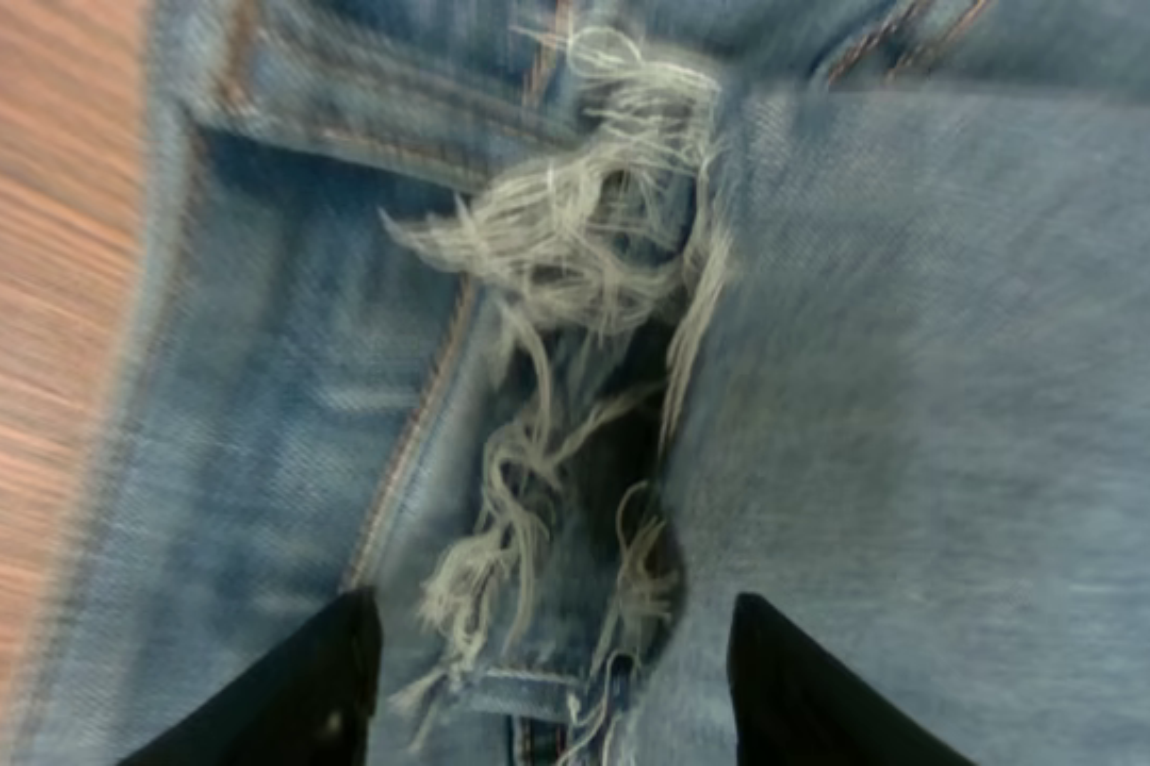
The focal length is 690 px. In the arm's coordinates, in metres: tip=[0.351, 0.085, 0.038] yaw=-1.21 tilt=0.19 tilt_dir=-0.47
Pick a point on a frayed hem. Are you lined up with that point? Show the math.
Frayed hem: pixel (578, 235)
Where the gripper would land: (530, 523)
Gap right in the picture: about 0.008 m
Gap up in the picture: about 0.050 m
Picture right, in the arm's axes = (cos(yaw), sin(yaw)) = (cos(-1.21), sin(-1.21)) = (0.353, -0.936)
Picture up, in the arm's axes = (-sin(yaw), cos(yaw)) = (0.936, 0.353)
Move = gap right * picture right + gap up * picture up = 0.008 * (0.353, -0.936) + 0.050 * (0.936, 0.353) = (0.050, 0.010) m
Target = tip + move = (0.351, 0.085) + (0.050, 0.010) = (0.401, 0.095) m
Length of the move = sqrt(0.050^2 + 0.010^2) = 0.051 m
Lined up (within 0.02 m)? 0.051 >= 0.02, so no
